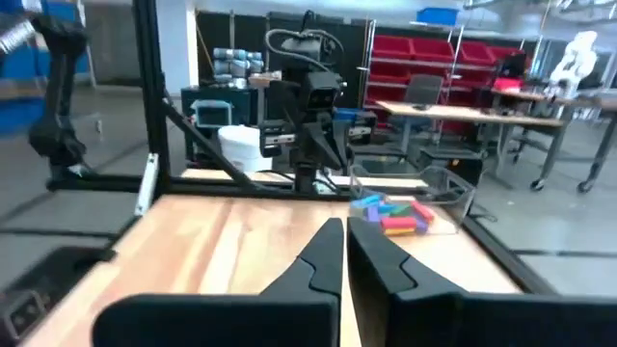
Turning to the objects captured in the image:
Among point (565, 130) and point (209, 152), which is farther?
point (565, 130)

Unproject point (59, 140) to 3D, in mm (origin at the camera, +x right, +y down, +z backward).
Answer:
(-590, -83, -726)

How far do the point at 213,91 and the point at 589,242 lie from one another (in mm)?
3151

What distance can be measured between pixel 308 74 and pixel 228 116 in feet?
7.612

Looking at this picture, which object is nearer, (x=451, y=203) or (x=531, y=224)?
(x=451, y=203)

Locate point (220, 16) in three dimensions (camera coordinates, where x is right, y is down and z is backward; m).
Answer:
(-1.172, -2.040, -4.009)

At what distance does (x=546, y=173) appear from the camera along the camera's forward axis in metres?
3.229

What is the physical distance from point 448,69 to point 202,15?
321.9cm

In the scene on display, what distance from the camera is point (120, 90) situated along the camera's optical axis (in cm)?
480.3

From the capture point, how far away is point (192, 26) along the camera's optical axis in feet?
14.647

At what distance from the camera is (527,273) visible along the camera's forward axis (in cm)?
55.4

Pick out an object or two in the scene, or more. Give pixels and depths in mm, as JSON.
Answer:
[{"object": "desk", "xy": [463, 114], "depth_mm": 3170}]

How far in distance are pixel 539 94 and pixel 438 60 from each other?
3.955 ft

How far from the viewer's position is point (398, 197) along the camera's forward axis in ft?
2.458

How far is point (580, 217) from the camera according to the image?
2.709 meters

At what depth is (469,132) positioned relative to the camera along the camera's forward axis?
3.818m

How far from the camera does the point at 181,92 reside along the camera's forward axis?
2650 millimetres

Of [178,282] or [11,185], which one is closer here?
[178,282]
